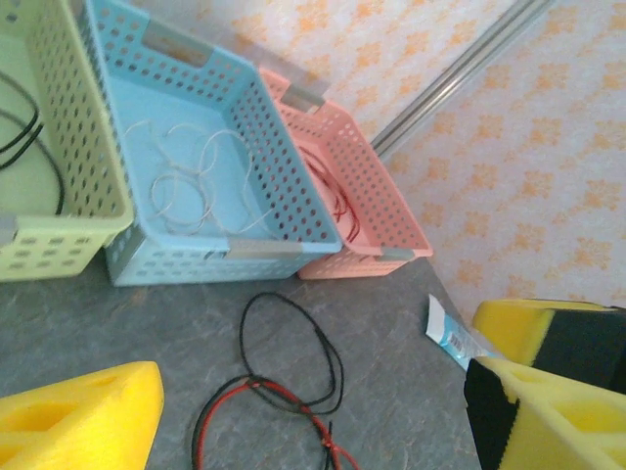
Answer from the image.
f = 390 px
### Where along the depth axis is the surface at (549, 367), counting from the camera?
18.1 cm.

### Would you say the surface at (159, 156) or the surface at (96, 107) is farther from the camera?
The surface at (159, 156).

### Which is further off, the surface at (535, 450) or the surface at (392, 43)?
The surface at (392, 43).

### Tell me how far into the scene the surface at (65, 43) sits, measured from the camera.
31.7 cm.

